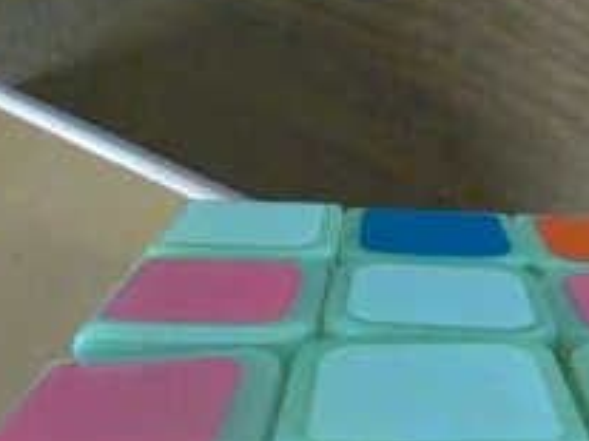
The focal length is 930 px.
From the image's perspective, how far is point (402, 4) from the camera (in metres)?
0.26

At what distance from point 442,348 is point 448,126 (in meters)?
0.19

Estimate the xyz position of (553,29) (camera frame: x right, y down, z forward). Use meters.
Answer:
(0.073, -0.054, 0.253)

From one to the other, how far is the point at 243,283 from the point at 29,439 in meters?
0.03

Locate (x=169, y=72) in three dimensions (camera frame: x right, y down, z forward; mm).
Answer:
(-35, -43, 269)

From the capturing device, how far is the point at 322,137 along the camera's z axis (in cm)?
26.2

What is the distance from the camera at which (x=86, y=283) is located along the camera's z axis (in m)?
0.27

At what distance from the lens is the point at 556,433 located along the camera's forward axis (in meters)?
0.06

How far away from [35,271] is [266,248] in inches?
7.42

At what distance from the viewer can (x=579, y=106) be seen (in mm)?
251

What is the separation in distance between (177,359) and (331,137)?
192 millimetres

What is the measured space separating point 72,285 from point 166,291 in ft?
0.62

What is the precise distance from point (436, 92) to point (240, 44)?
0.191ft

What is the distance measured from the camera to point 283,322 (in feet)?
0.26

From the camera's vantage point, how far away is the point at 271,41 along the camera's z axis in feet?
0.87

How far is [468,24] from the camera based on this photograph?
25.7 cm

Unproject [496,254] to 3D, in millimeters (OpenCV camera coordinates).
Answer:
(21, 3, 94)

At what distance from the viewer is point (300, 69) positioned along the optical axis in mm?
264
